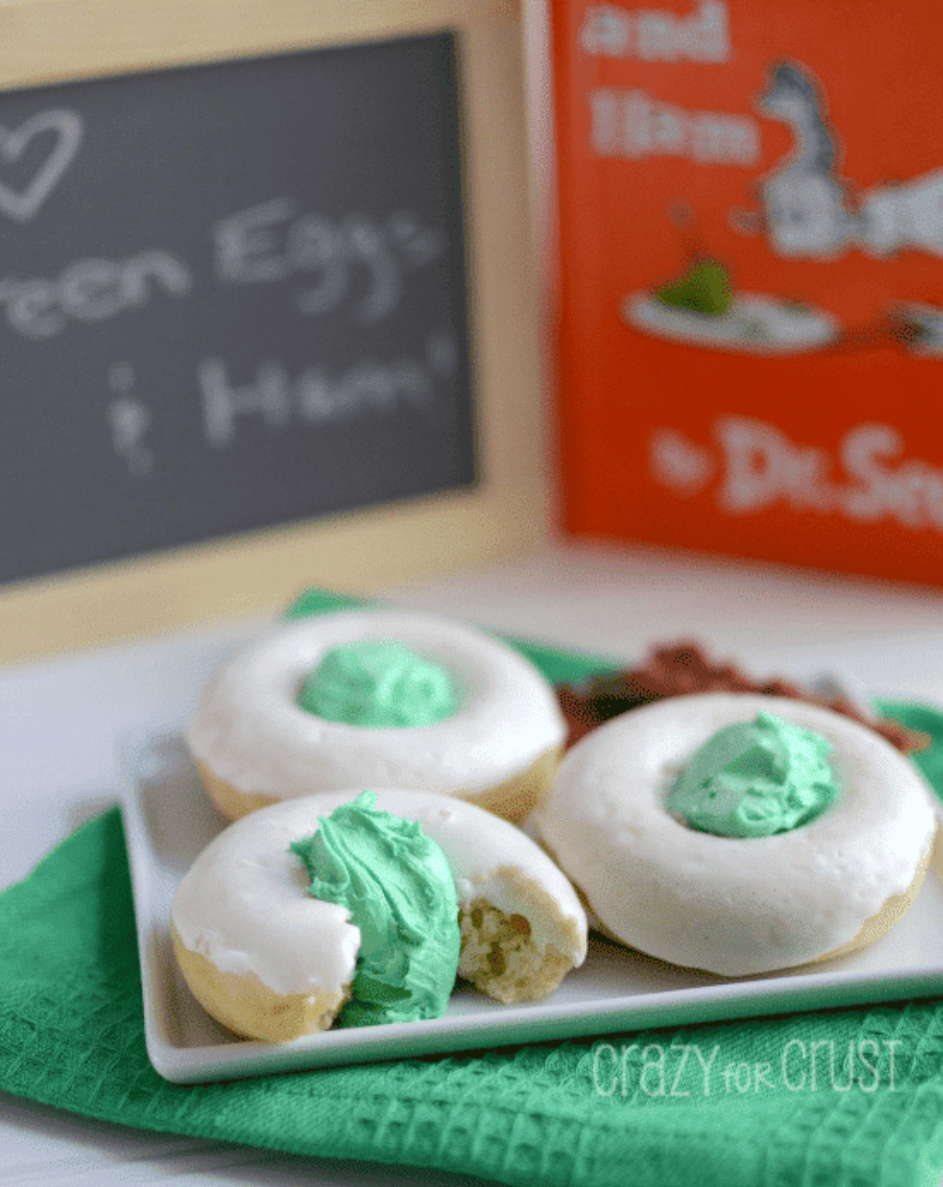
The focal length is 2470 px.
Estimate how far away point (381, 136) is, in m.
0.656
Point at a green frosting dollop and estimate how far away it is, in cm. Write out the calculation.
Location: (388, 909)
Edges: (354, 800), (422, 1018)
Span in the image = sqrt((422 - 354)^2 + (1018 - 800)^2) = 228 px
True span ≈ 4.3 cm
Distance from the camera = focal length * true span / span in the image = 2470 * 4.3 / 228 = 46.6 cm
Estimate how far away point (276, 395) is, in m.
0.664
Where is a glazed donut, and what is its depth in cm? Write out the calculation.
Location: (319, 944)
Edges: (172, 933), (573, 896)
Span in the image = sqrt((573 - 172)^2 + (933 - 896)^2) = 403 px
True span ≈ 7.8 cm
Distance from the camera = focal length * true span / span in the image = 2470 * 7.8 / 403 = 47.8 cm
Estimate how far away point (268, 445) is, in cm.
66.9
